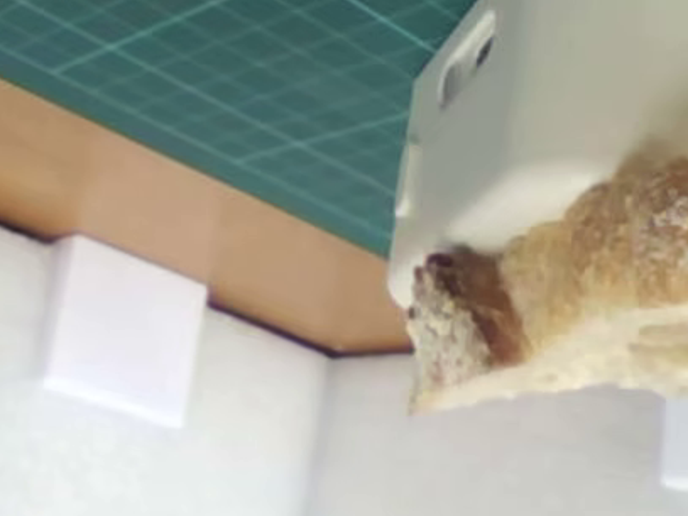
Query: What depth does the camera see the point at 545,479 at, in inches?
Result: about 21.4in
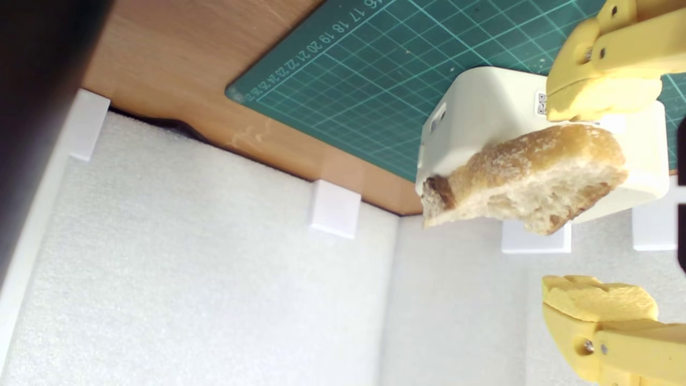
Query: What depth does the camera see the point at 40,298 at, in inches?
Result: about 14.7in
